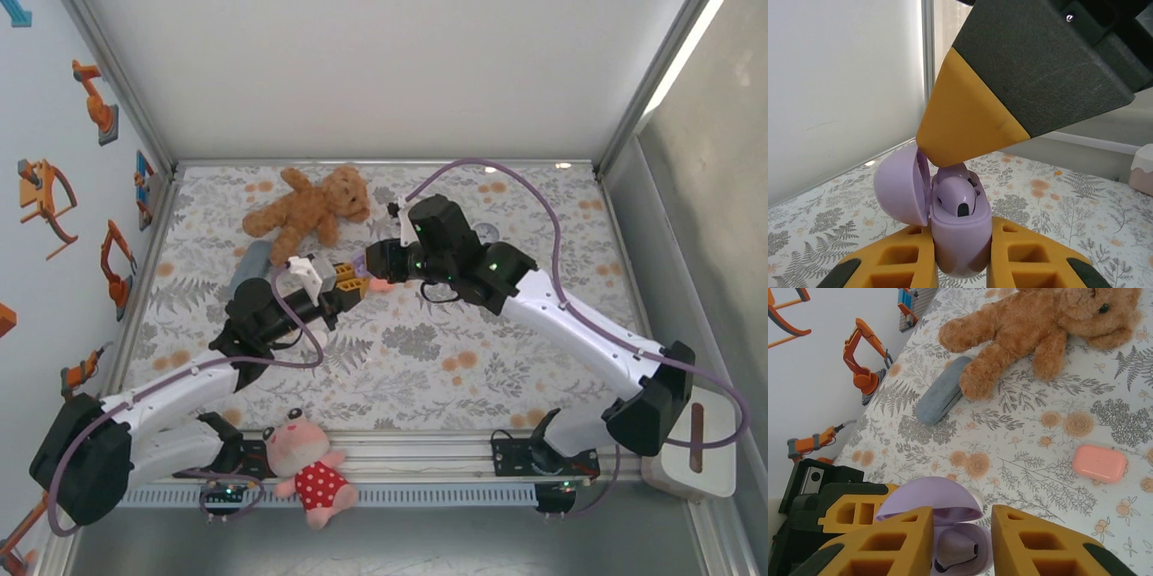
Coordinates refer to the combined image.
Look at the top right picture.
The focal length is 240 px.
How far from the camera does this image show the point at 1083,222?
1.530 ft

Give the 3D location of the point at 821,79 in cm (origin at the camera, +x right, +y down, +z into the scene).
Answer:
(-33.9, -16.3, 58.5)

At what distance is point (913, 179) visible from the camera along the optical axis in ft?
0.229

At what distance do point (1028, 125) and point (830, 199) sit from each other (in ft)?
1.841

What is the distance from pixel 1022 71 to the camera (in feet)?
0.226

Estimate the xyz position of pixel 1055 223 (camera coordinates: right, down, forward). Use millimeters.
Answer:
(194, 156, 465)

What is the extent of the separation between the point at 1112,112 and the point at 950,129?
733mm

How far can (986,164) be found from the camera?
2.232ft

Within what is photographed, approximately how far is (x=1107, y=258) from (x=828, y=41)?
29.24 inches

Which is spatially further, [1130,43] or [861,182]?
[861,182]

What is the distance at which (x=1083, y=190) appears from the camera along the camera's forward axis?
568mm

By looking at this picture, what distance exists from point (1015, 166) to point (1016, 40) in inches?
24.69

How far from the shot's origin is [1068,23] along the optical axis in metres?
0.067

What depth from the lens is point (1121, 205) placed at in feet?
1.693

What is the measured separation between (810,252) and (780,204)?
0.186m

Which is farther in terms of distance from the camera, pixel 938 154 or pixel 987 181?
pixel 987 181

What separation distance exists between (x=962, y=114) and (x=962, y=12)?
81.1 centimetres

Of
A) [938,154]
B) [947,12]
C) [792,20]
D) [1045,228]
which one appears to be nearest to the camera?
[938,154]

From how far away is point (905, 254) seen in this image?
7.1 cm

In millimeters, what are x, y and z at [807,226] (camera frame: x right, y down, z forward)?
(-287, 158, 447)

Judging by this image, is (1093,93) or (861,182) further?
(861,182)

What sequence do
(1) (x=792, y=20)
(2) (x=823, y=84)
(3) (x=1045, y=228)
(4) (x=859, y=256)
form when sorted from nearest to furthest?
1. (4) (x=859, y=256)
2. (3) (x=1045, y=228)
3. (1) (x=792, y=20)
4. (2) (x=823, y=84)

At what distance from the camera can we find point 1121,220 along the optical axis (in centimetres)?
47.3
